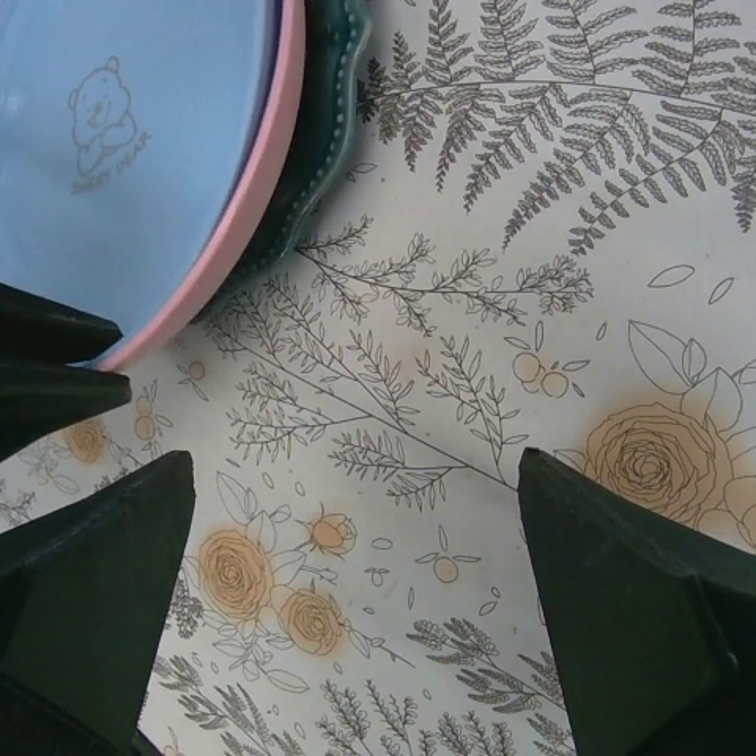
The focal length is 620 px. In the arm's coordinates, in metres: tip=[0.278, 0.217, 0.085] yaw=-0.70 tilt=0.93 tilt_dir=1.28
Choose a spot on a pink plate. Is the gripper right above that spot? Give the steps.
Pink plate: pixel (251, 197)
Going straight down, the gripper lands at: (457, 433)
Error right in the picture ~ -0.044 m
Error up in the picture ~ 0.072 m
Picture right, in the arm's axes = (cos(yaw), sin(yaw)) = (cos(-0.70), sin(-0.70)) = (0.765, -0.644)
Picture up, in the arm's axes = (-sin(yaw), cos(yaw)) = (0.644, 0.765)
Move = error right * picture right + error up * picture up = -0.044 * (0.765, -0.644) + 0.072 * (0.644, 0.765) = (0.013, 0.083) m
Goal = tip + move = (0.278, 0.217) + (0.013, 0.083) = (0.291, 0.300) m
Distance to move = sqrt(0.013**2 + 0.083**2) = 0.084 m
Lined up (within 0.02 m)? 0.084 >= 0.02, so no
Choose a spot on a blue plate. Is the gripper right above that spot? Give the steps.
Blue plate: pixel (74, 134)
Going straight down, the gripper lands at: (457, 433)
Error right in the picture ~ -0.146 m
Error up in the picture ~ 0.114 m
Picture right, in the arm's axes = (cos(yaw), sin(yaw)) = (cos(-0.70), sin(-0.70)) = (0.765, -0.644)
Picture up, in the arm's axes = (-sin(yaw), cos(yaw)) = (0.644, 0.765)
Move = error right * picture right + error up * picture up = -0.146 * (0.765, -0.644) + 0.114 * (0.644, 0.765) = (-0.038, 0.181) m
Goal = tip + move = (0.278, 0.217) + (-0.038, 0.181) = (0.240, 0.398) m
Distance to move = sqrt((-0.038)**2 + 0.181**2) = 0.185 m
Lined up (within 0.02 m)? 0.185 >= 0.02, so no
